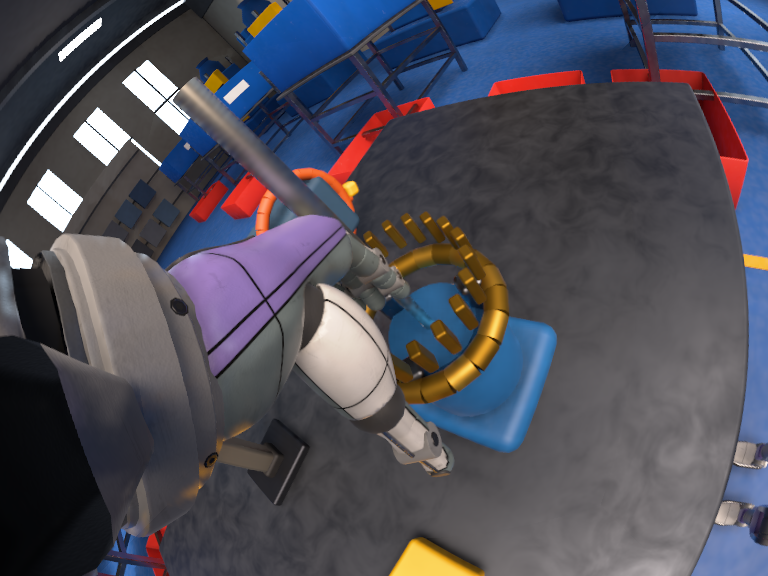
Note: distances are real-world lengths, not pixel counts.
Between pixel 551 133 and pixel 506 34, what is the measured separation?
154.25 inches

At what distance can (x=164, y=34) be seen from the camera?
639.9cm

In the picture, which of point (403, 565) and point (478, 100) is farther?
point (478, 100)

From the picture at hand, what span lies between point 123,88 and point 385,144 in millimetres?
11012

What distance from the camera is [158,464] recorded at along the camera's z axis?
0.112 feet

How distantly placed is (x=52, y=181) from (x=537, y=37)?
1120.2 centimetres

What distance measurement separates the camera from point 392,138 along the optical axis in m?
0.914

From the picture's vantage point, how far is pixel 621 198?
15.52 inches

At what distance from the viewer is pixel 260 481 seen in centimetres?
47.2

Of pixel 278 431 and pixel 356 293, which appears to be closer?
pixel 356 293

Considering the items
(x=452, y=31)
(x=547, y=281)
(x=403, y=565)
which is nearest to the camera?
(x=403, y=565)

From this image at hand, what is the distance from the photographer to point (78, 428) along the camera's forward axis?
1.0cm

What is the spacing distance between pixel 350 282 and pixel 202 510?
0.741 metres

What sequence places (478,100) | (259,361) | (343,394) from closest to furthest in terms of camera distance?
(259,361) < (343,394) < (478,100)

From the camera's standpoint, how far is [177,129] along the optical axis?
7.680m

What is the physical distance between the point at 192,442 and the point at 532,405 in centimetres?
34.3

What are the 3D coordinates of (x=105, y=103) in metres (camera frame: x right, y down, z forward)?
(-8.284, -5.488, 5.809)

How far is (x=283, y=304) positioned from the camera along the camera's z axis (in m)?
0.074

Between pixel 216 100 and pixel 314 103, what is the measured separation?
6.728m

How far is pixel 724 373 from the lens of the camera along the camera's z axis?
20.5 centimetres

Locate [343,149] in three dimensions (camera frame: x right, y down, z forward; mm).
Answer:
(-445, -1522, 3283)

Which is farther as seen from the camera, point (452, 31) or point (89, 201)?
point (89, 201)

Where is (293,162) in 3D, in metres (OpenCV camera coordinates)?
(-1.257, -1.743, 4.102)
